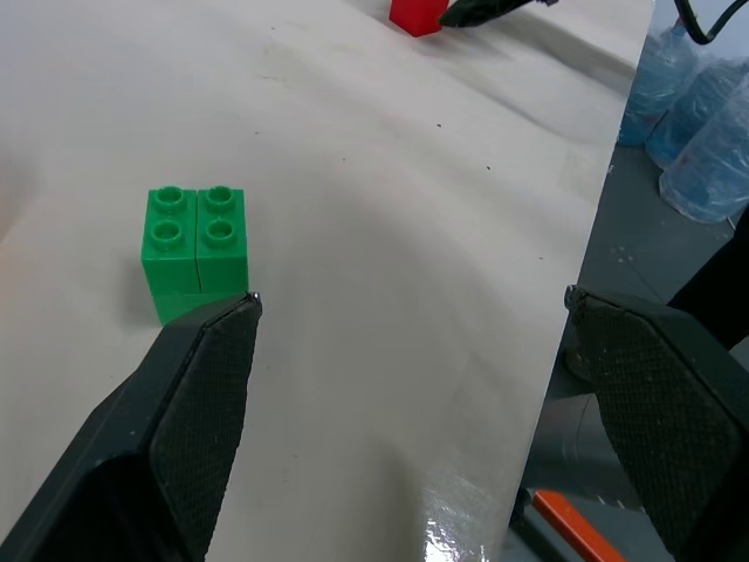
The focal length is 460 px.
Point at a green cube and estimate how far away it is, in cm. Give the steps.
Pixel: (222, 231)
Edges: (197, 240), (246, 240)
Span in the image = 246 - 197 = 49 px
Physical span: about 1.5 cm
Depth = focal length * physical span / span in the image = 460 * 1.5 / 49 = 14.1 cm
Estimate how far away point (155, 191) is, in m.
0.151
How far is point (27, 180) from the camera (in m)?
0.189
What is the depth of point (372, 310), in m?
0.183
